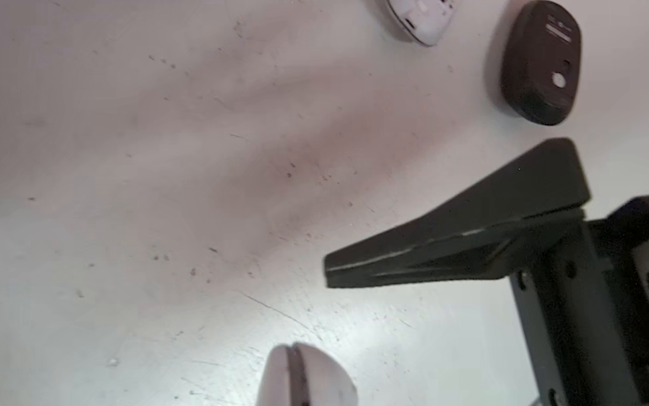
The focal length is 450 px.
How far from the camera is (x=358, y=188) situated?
292 millimetres

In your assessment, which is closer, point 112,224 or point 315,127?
point 112,224

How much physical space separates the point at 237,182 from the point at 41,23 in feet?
0.385

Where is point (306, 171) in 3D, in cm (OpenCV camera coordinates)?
(-1.1, -1.8, 27.6)

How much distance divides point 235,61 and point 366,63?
0.089m

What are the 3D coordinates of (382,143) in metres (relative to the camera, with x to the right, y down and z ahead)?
(0.039, -0.037, 0.301)

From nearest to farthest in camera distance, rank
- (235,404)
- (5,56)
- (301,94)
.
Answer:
(5,56) < (235,404) < (301,94)

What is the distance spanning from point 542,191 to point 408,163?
173mm

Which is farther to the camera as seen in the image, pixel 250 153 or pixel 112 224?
pixel 250 153

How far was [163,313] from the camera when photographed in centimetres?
23.8

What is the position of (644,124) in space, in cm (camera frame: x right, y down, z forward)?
(31.1, -7.1, 43.0)

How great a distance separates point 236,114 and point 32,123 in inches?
3.89

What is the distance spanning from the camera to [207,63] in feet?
0.828

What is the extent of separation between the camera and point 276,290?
0.869ft

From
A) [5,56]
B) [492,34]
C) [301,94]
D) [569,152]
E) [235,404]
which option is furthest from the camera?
[492,34]

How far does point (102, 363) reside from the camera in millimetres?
224

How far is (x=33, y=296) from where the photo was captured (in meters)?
0.213

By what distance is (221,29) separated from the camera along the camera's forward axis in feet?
0.842

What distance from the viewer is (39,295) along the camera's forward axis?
0.214 meters

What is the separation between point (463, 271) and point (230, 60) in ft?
0.565

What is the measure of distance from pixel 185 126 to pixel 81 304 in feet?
0.323

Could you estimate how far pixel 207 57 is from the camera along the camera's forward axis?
9.95 inches

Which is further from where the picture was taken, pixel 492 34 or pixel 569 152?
pixel 492 34
